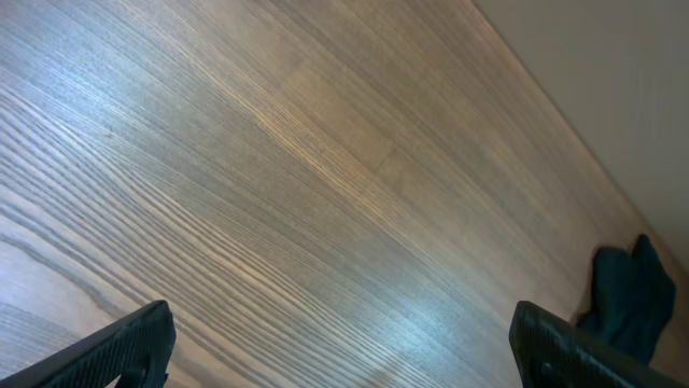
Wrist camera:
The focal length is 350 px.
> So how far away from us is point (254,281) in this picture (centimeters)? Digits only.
39.4
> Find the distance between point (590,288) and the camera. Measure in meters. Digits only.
0.654
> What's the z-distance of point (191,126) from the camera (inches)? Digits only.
14.6
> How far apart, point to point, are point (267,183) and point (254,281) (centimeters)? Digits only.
11.2
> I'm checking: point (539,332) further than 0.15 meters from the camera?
No.
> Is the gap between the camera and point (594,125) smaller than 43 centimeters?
No.
